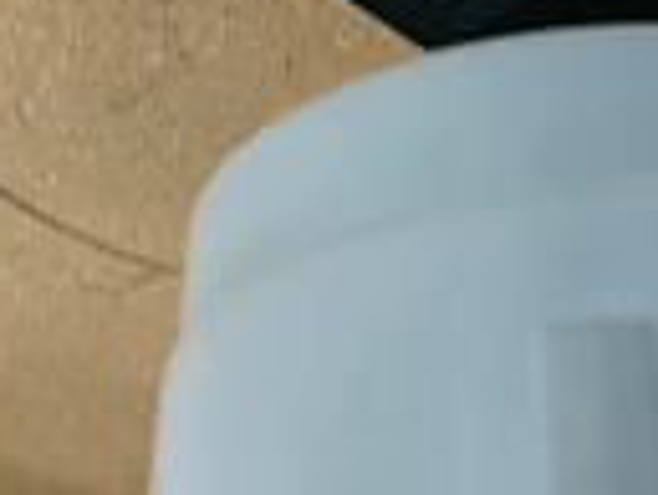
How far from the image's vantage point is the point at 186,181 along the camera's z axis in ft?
1.69

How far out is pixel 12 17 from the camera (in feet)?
1.44

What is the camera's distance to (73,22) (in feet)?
1.45

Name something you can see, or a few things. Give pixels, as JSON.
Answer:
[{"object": "cup", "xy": [604, 385]}]

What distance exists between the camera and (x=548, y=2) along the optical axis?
0.40 m

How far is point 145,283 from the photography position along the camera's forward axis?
0.57 meters
